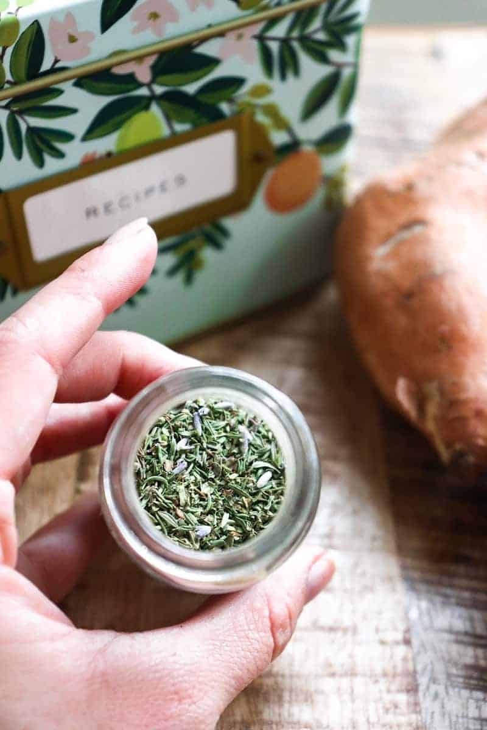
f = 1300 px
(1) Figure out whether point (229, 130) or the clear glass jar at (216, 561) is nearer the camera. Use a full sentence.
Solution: Weighing the clear glass jar at (216, 561) against point (229, 130) for camera distance, the nearer is the clear glass jar at (216, 561).
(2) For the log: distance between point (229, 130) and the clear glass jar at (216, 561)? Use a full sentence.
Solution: The estimated distance from the clear glass jar at (216, 561) to point (229, 130) is 119mm.
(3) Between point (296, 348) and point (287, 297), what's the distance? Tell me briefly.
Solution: From point (296, 348) to point (287, 297) it is 19mm.
